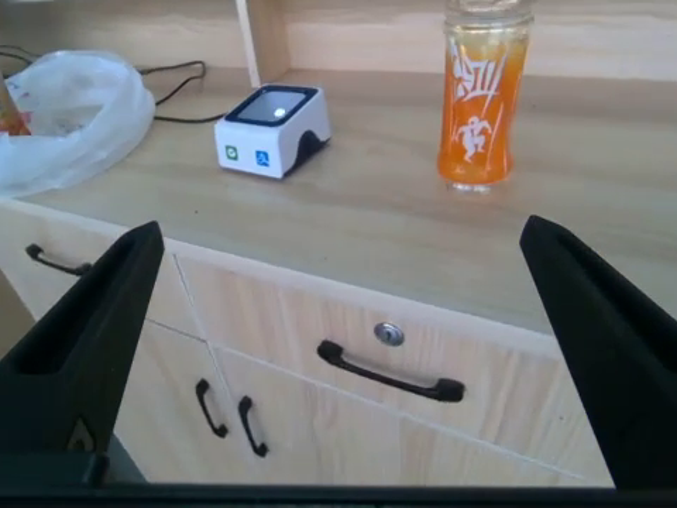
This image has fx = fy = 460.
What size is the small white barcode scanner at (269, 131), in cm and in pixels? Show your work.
Actual size ≈ 13.3 cm
Opposite edges: (215, 131), (330, 131)
Size in the image = 330 − 215 = 115 px
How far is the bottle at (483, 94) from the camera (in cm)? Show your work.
Actual size ≈ 5.8 cm
Opposite edges: (444, 92), (517, 96)
Size in the image = √((517 − 444)² + (96 − 92)²) = 73 px
Distance = focal length × actual size / size in the image = 460 × 5.8 / 73 = 36.5 cm
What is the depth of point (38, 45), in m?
1.093
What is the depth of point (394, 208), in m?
0.432
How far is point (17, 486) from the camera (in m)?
0.057
